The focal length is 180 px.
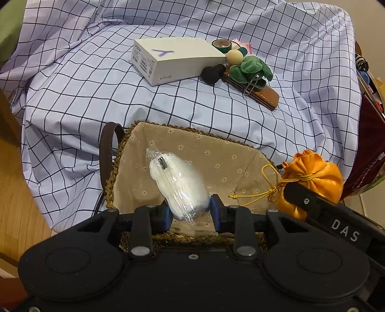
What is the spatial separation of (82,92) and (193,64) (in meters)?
0.210

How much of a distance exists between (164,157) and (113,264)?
90 millimetres

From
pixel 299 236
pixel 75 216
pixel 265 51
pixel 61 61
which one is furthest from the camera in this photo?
pixel 265 51

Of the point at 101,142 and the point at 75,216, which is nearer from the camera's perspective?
the point at 101,142

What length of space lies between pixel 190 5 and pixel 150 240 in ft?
1.984

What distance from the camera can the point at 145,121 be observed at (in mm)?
264

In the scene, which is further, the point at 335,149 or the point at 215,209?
the point at 335,149

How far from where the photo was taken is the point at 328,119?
1.251 feet

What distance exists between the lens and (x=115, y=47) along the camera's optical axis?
328mm

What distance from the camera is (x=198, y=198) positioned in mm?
119

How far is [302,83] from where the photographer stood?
45.1cm

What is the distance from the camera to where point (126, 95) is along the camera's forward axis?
264 millimetres

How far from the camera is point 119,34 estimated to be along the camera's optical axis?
35.8 centimetres

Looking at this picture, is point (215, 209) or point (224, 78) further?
point (224, 78)

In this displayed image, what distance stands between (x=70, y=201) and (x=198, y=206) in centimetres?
29.4

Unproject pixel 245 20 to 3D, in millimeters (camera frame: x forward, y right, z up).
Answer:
(421, 158, 424)

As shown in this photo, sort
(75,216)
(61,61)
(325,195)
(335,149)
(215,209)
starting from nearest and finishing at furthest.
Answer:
(215,209) → (325,195) → (75,216) → (61,61) → (335,149)

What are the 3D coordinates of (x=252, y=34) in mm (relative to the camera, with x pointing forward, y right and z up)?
(456, 184, 392)

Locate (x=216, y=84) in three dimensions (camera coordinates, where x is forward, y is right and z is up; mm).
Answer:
(360, 46, 154)

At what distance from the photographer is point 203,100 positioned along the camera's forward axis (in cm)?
30.3

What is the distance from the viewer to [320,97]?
15.63 inches

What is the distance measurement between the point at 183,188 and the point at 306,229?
0.080 m

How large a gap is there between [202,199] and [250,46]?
48.0cm
